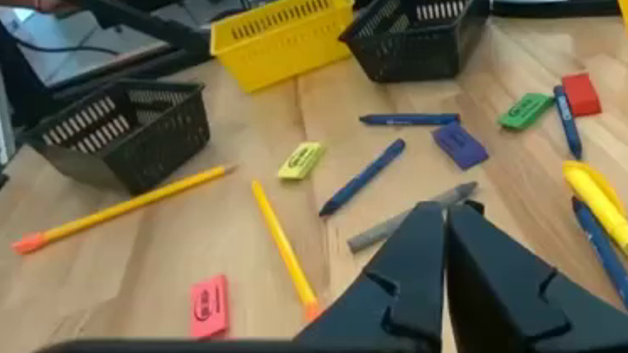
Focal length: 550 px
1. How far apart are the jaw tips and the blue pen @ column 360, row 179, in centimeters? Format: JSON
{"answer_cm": 27.6}
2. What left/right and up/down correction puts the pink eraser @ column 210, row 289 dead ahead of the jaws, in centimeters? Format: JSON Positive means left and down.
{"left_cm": 12.1, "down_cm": 14.7}
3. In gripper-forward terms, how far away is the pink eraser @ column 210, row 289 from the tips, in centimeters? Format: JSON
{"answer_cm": 17.7}
